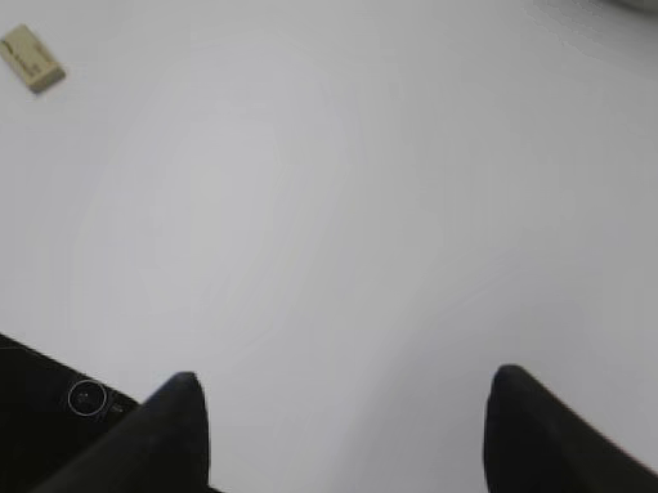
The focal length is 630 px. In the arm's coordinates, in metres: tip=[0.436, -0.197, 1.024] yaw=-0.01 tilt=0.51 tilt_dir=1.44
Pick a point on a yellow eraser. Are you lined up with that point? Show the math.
Yellow eraser: pixel (22, 50)
Spot straight below the gripper: (316, 363)
Error right in the image ≈ -0.160 m
Error up in the image ≈ 0.173 m
Image right, in the arm's axes = (cos(yaw), sin(yaw)) = (cos(-0.01), sin(-0.01)) = (1.000, -0.010)
Image up, in the arm's axes = (-sin(yaw), cos(yaw)) = (0.010, 1.000)
Move = error right · image right + error up · image up = -0.160 · (1.000, -0.010) + 0.173 · (0.010, 1.000) = (-0.158, 0.175) m
New position = tip + move = (0.436, -0.197) + (-0.158, 0.175) = (0.278, -0.022) m
Distance to move = √((-0.158)² + 0.175²) = 0.236 m
Lined up (within 0.02 m)? 0.236 ≥ 0.02, so no
